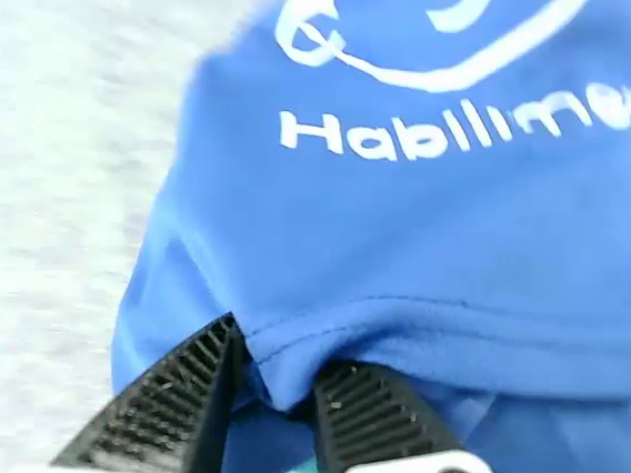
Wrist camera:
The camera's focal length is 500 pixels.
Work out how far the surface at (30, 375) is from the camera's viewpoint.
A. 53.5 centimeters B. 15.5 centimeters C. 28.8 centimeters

C

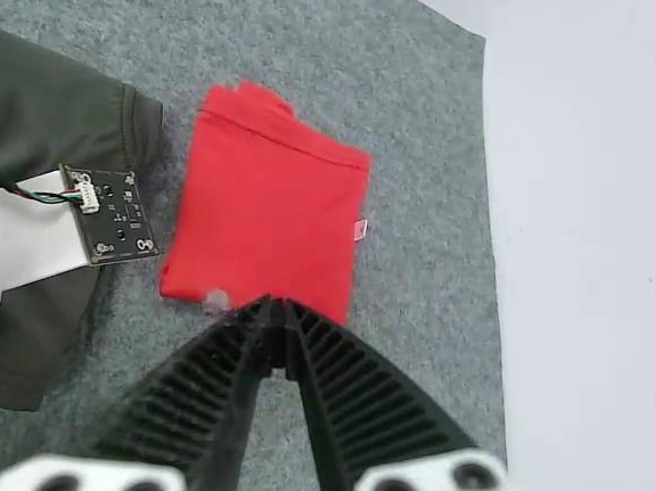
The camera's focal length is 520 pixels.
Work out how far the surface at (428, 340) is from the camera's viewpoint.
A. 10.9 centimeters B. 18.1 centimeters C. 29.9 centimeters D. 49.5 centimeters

D

